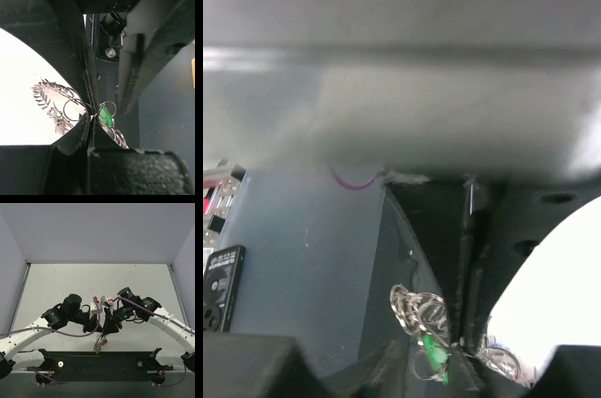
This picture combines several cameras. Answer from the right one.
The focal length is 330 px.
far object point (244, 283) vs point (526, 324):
point (244, 283)
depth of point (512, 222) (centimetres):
8.5
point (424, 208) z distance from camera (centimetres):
8.6
